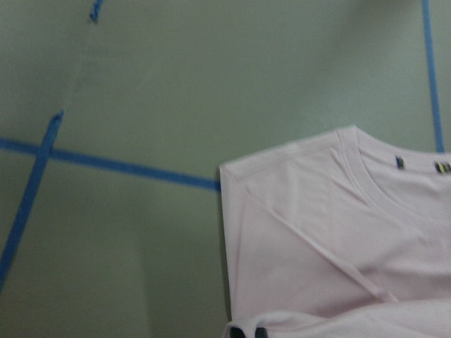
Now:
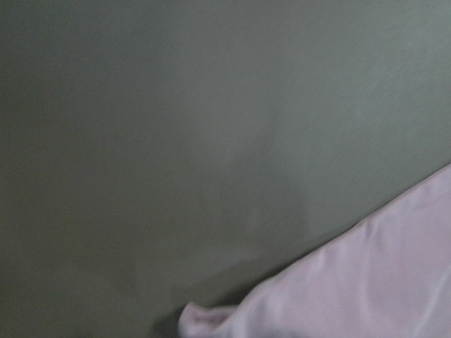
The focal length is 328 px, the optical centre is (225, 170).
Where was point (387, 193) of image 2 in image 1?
out of view
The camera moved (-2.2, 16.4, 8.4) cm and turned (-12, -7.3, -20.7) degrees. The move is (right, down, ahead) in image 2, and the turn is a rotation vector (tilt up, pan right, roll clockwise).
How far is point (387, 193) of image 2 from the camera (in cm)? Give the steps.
Match in image 1: out of view, so can't triangulate
Estimated depth ≈ 20.7 cm
